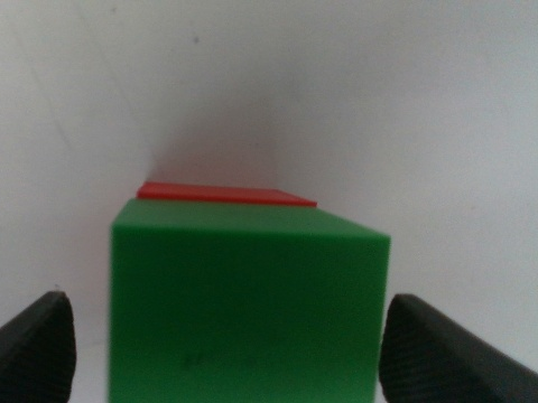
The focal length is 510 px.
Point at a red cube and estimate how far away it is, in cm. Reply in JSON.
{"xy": [224, 195], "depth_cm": 16.8}
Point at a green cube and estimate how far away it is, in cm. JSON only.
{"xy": [248, 297], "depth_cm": 10.1}
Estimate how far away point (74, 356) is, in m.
0.12
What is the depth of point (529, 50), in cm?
18.9
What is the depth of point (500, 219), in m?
0.20
